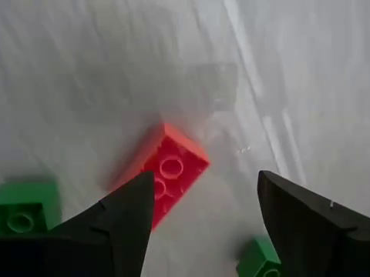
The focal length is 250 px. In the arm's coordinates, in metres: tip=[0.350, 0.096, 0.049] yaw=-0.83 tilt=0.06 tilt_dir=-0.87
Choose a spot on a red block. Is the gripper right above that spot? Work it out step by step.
Red block: at (166, 171)
Where the gripper would land: (199, 154)
Error right in the picture ≈ -0.019 m
Error up in the picture ≈ -0.009 m
Picture right, in the arm's axes = (cos(yaw), sin(yaw)) = (cos(-0.83), sin(-0.83)) = (0.675, -0.738)
Picture up, in the arm's axes = (-sin(yaw), cos(yaw)) = (0.738, 0.675)
Move = error right * picture right + error up * picture up = -0.019 * (0.675, -0.738) + (-0.009) * (0.738, 0.675) = (-0.019, 0.008) m
Goal = tip + move = (0.350, 0.096) + (-0.019, 0.008) = (0.331, 0.104) m
Length of the move = sqrt((-0.019)^2 + 0.008^2) = 0.021 m
Lined up (within 0.02 m)? 0.021 >= 0.02, so no
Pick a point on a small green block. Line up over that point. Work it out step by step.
Small green block: at (20, 206)
Where the gripper would land: (199, 154)
Error right in the picture ≈ -0.100 m
Error up in the picture ≈ -0.028 m
Picture right, in the arm's axes = (cos(yaw), sin(yaw)) = (cos(-0.83), sin(-0.83)) = (0.675, -0.738)
Picture up, in the arm's axes = (-sin(yaw), cos(yaw)) = (0.738, 0.675)
Move = error right * picture right + error up * picture up = -0.100 * (0.675, -0.738) + (-0.028) * (0.738, 0.675) = (-0.088, 0.055) m
Goal = tip + move = (0.350, 0.096) + (-0.088, 0.055) = (0.262, 0.151) m
Length of the move = sqrt((-0.088)^2 + 0.055^2) = 0.104 m
Lined up to begin with (within 0.02 m)? 0.104 >= 0.02, so no
